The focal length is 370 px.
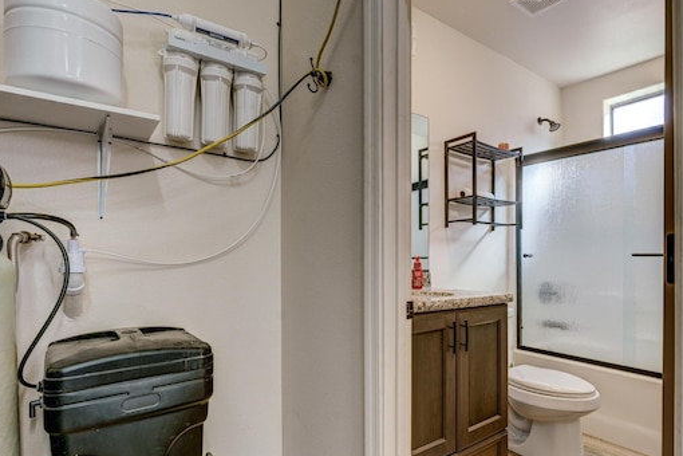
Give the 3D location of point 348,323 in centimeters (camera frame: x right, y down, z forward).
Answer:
(3, 31, 119)

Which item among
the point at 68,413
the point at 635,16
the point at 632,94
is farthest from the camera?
the point at 632,94

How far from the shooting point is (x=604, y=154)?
2.58 meters

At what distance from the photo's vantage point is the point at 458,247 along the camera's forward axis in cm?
255

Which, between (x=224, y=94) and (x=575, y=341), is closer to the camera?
(x=224, y=94)

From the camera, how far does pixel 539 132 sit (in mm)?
3206

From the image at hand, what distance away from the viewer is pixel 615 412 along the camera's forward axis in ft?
7.44

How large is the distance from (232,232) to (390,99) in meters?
0.87

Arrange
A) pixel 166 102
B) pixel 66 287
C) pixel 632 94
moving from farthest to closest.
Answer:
1. pixel 632 94
2. pixel 166 102
3. pixel 66 287

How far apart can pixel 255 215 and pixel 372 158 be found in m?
0.74

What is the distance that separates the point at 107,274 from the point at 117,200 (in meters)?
0.26

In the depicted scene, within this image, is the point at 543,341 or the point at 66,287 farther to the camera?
the point at 543,341

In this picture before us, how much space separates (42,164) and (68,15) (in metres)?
0.47

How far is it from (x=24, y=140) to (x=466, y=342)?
1.80m

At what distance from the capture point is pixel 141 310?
1406mm

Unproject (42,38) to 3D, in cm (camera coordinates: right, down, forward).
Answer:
(-78, -49, 109)

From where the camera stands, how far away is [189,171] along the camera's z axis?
1.53m

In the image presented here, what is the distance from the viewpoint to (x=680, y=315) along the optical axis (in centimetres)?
47

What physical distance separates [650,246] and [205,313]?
107 inches

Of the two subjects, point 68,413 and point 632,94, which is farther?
point 632,94

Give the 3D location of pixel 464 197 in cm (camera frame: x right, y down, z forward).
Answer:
(84, -20, 247)

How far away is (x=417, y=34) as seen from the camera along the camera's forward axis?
7.88ft

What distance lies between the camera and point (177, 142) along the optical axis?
1499mm
